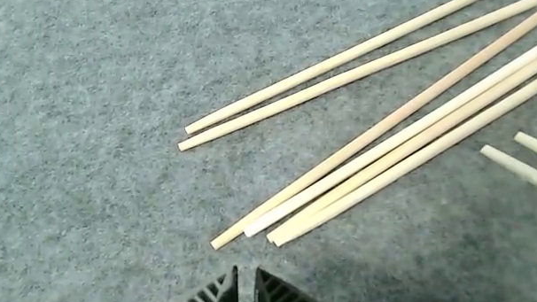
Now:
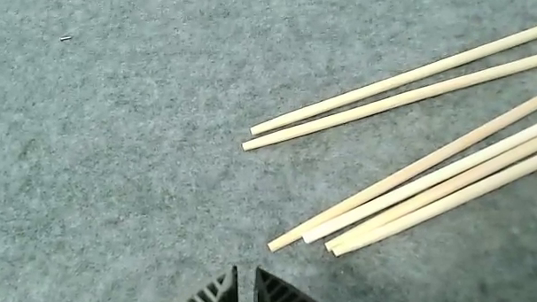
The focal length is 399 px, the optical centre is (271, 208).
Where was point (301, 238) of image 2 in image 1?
[243, 233]
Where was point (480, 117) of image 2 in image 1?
[405, 95]
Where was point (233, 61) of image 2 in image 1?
[164, 61]
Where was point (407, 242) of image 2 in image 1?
[345, 224]
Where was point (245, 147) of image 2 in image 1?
[181, 147]
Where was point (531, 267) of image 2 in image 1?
[461, 235]
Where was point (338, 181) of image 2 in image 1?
[275, 171]
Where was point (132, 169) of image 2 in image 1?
[70, 182]
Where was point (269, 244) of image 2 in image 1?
[212, 242]
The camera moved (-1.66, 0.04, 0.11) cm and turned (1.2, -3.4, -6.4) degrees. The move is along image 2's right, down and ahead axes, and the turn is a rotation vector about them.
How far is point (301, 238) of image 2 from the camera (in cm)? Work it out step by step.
Match in image 1: (243, 233)
Lens distortion: small
Without the rotation = (243, 233) rotated by (-1.2, 3.4, 6.4) degrees = (264, 239)
Shift in x = 264 - 301 = -37 px
Pixels from centre = 264 - 271 = -7 px
Depth = (focal length · move right - pixels from centre · move ahead) / shift = (399 · (-1.66) - (-7) · 0.11) / (-37) = (-662.34 - (-0.77)) / (-37) = -661.57 / (-37) = 17.9 cm
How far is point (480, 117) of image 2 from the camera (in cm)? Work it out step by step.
Match in image 1: (405, 95)
Lens distortion: small
Without the rotation = (405, 95) rotated by (-1.2, 3.4, 6.4) degrees = (443, 119)
Shift in x = 443 - 480 = -37 px
Pixels from centre = 443 - 271 = 172 px
Depth = (focal length · move right - pixels from centre · move ahead) / shift = (399 · (-1.66) - 172 · 0.11) / (-37) = (-662.34 - 18.92) / (-37) = -681.26 / (-37) = 18.4 cm
